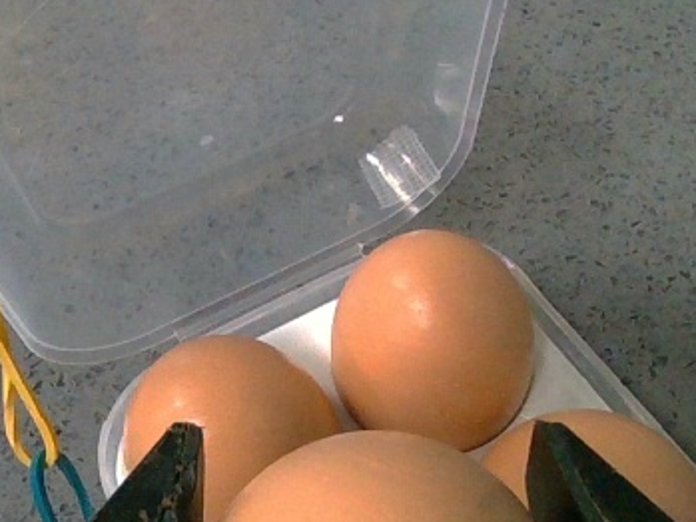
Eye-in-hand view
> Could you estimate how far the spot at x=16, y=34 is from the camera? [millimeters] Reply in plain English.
The camera is separated from the spot at x=16, y=34 by 122 millimeters.
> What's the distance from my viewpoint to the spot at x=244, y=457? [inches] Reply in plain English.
The camera is separated from the spot at x=244, y=457 by 5 inches.
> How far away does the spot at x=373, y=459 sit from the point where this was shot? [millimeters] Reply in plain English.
The distance from the camera to the spot at x=373, y=459 is 84 millimeters.
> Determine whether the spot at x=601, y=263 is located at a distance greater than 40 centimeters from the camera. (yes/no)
No.
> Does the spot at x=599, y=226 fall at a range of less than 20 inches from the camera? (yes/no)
Yes.
